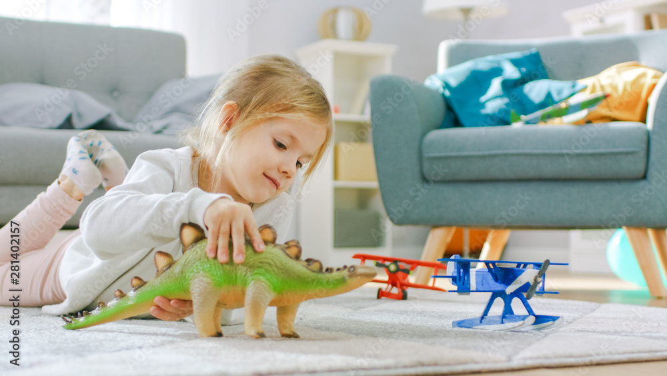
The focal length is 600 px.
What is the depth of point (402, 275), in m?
1.33
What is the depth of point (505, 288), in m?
0.82
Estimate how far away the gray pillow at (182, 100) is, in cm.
216.8
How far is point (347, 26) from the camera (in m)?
3.09
